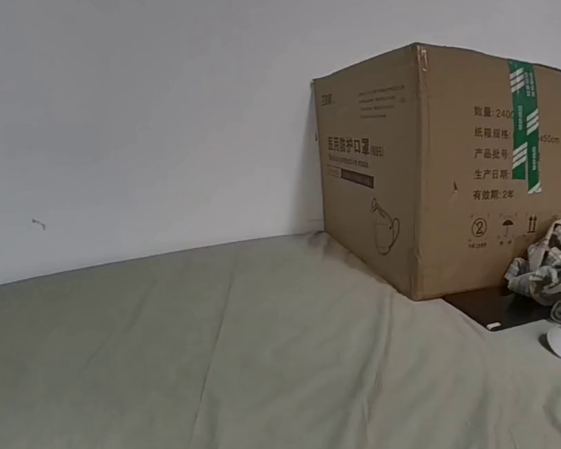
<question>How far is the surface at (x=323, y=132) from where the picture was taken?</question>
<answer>That's 120.9 cm.</answer>
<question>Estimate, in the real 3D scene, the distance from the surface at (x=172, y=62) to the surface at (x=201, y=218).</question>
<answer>Close to 49.7 cm.</answer>
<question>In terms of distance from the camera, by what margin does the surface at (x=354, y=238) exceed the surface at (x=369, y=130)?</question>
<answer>About 17.2 cm further away.</answer>
